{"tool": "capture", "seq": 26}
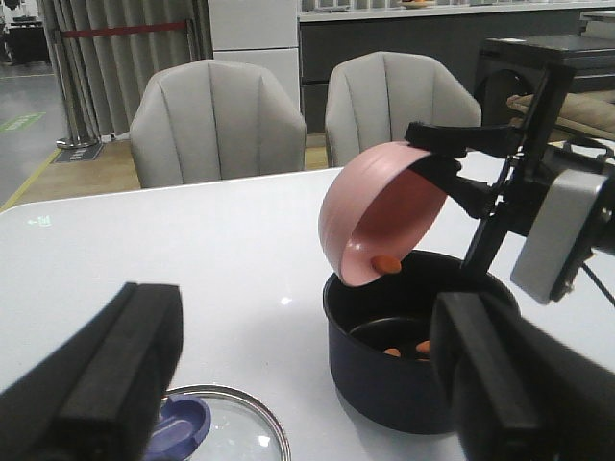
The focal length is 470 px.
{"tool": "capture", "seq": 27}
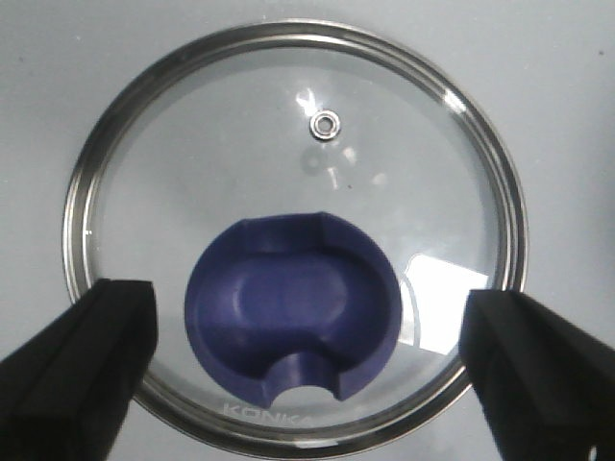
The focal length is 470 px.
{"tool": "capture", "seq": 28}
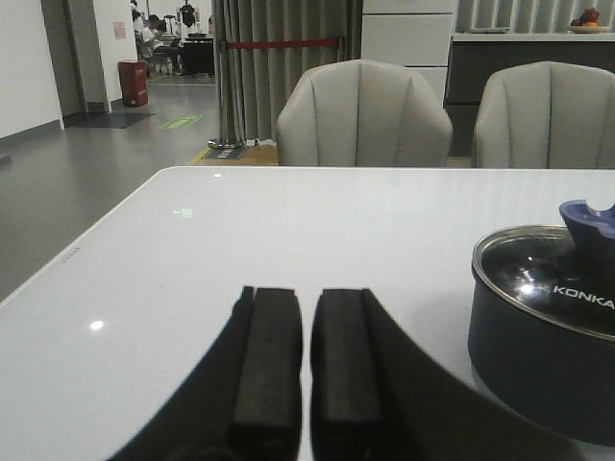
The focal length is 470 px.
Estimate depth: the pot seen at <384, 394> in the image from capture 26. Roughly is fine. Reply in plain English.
The distance between the camera and the pot seen at <384, 394> in the image from capture 26 comes out to 38 centimeters.

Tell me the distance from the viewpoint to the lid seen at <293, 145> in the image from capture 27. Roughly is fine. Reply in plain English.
Along the camera's viewing axis, the lid seen at <293, 145> in the image from capture 27 is 18 centimeters out.

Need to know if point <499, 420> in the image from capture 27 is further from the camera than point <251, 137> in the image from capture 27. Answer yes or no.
No.

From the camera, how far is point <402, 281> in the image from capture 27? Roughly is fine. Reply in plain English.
Point <402, 281> in the image from capture 27 is at a depth of 19 centimeters.

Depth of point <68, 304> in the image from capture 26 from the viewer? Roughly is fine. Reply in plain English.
The distance between the lens and point <68, 304> in the image from capture 26 is 58 centimeters.

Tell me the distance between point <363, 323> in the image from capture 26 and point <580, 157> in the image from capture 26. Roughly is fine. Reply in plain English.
Taking depth into account, point <363, 323> in the image from capture 26 and point <580, 157> in the image from capture 26 are 29 centimeters apart.

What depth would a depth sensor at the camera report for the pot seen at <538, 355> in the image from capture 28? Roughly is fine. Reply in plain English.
The pot seen at <538, 355> in the image from capture 28 lies at roughly 32 centimeters from the camera.

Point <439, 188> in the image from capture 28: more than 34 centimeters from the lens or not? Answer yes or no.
Yes.

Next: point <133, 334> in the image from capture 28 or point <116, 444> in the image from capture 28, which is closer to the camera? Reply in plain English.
Comparing how far point <133, 334> in the image from capture 28 and point <116, 444> in the image from capture 28 are from the camera, the nearer is point <116, 444> in the image from capture 28.

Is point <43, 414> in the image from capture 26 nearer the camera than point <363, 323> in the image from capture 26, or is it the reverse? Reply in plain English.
Looking at point <43, 414> in the image from capture 26 and point <363, 323> in the image from capture 26, what sits nearer the lens is point <43, 414> in the image from capture 26.

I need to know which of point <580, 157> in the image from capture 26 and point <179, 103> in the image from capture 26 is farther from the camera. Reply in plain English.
Depth comparison of point <580, 157> in the image from capture 26 and point <179, 103> in the image from capture 26: the farther is point <179, 103> in the image from capture 26.

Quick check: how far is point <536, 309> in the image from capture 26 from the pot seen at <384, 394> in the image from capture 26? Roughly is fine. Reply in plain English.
Measured in 3D, the distance from point <536, 309> in the image from capture 26 to the pot seen at <384, 394> in the image from capture 26 is 25 centimeters.

